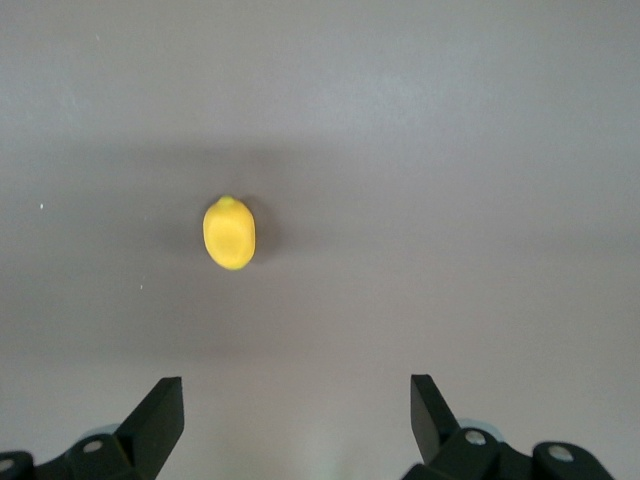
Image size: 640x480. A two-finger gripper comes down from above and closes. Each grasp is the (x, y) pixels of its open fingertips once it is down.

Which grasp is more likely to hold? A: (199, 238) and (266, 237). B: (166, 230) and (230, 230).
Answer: A

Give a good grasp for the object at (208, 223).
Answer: [[200, 232], [264, 230]]

